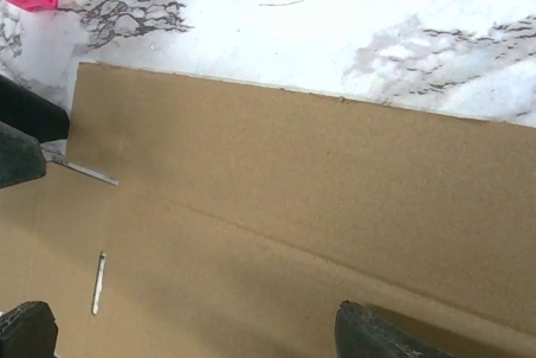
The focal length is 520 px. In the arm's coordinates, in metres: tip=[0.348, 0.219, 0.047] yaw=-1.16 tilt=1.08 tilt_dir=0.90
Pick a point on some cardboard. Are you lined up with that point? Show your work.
Cardboard: pixel (516, 235)
Spot straight below the gripper: (260, 304)
Error right in the image ≈ 0.077 m
Error up in the image ≈ 0.021 m
Image right, in the arm's axes = (cos(yaw), sin(yaw)) = (cos(-1.16), sin(-1.16)) = (0.399, -0.917)
Image up, in the arm's axes = (-sin(yaw), cos(yaw)) = (0.917, 0.399)
Move = error right * image right + error up * image up = 0.077 * (0.399, -0.917) + 0.021 * (0.917, 0.399) = (0.050, -0.062) m
Target = tip + move = (0.348, 0.219) + (0.050, -0.062) = (0.398, 0.157) m
Distance to move = sqrt(0.050^2 + (-0.062)^2) = 0.080 m
Lined up (within 0.02 m)? 0.080 >= 0.02, so no
